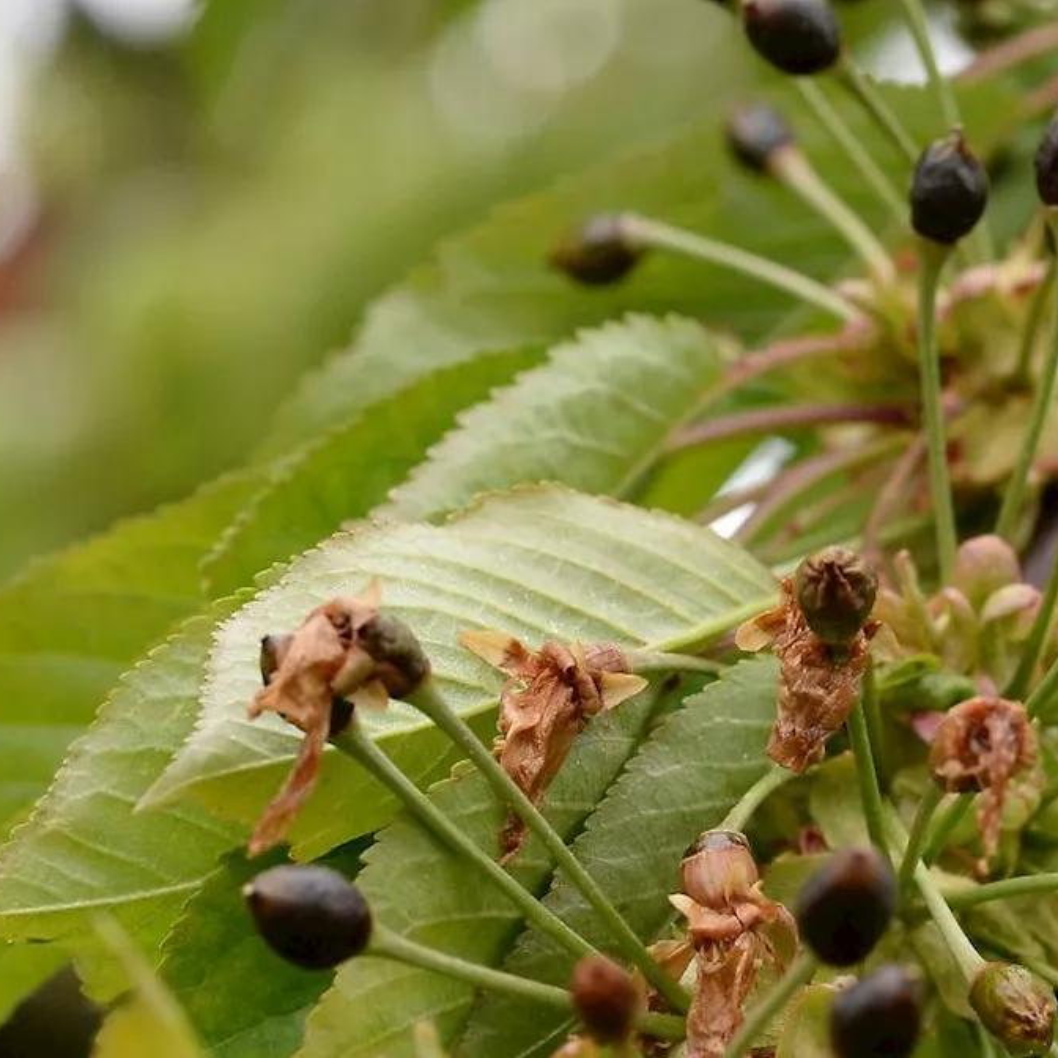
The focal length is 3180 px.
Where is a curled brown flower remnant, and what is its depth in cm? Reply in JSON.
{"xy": [323, 677], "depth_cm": 17.3}
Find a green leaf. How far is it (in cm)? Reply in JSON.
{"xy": [447, 597], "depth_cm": 19.2}
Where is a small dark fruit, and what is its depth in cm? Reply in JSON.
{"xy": [309, 915], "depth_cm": 17.0}
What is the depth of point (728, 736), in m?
0.20
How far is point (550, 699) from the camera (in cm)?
18.7
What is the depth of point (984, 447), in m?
0.23
